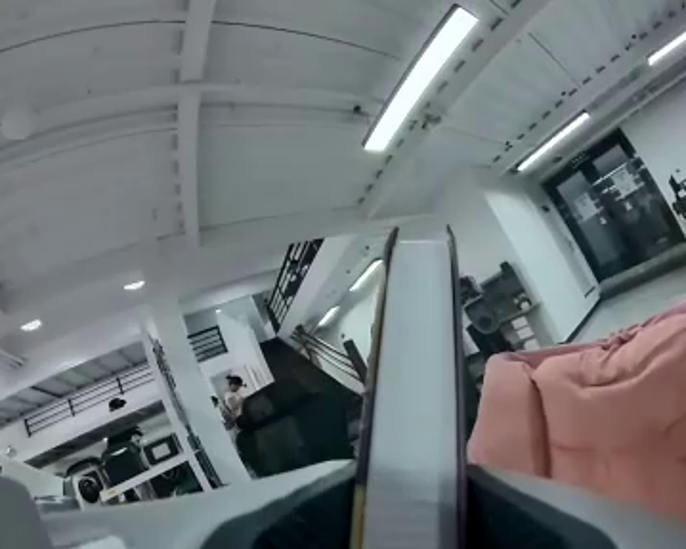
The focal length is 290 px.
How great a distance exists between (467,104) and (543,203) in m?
2.719

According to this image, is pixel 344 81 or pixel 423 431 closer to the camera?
pixel 423 431

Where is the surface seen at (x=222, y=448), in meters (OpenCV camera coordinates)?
(-1.048, 1.354, 2.098)

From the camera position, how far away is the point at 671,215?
2.732m

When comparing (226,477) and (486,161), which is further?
(486,161)

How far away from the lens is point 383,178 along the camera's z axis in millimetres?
3366

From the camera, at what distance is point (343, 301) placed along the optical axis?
17.449ft

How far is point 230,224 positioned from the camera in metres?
3.095

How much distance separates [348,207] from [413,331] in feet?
12.469

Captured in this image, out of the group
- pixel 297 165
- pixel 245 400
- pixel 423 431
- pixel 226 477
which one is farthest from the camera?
pixel 297 165

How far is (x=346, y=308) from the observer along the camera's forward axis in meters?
5.255

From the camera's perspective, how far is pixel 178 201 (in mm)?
2500

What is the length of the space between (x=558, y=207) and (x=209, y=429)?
19.526 feet

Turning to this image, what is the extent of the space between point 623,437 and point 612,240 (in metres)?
5.280

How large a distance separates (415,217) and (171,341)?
3.508 m

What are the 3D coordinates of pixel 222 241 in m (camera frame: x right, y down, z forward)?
(-1.216, -0.342, 2.976)

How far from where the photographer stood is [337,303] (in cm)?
542.2

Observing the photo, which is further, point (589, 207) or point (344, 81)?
point (589, 207)

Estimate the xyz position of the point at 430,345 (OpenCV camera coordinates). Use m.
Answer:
(0.030, 0.024, 0.094)

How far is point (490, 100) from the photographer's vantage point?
8.910 feet

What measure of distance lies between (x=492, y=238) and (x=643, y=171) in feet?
9.979

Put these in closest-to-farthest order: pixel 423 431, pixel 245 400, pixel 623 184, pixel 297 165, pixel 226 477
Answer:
1. pixel 423 431
2. pixel 245 400
3. pixel 226 477
4. pixel 297 165
5. pixel 623 184

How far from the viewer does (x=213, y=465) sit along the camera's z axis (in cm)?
199.8
